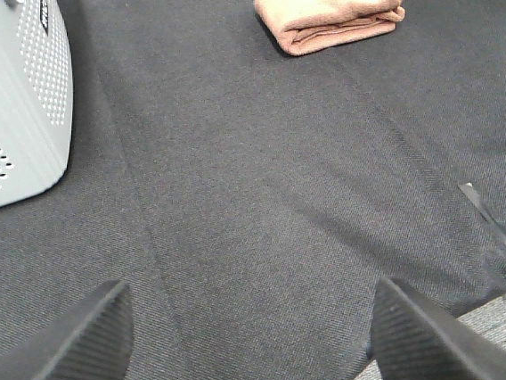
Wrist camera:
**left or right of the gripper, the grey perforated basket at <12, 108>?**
left

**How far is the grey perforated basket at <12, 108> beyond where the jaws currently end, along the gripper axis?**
~9.9 inches

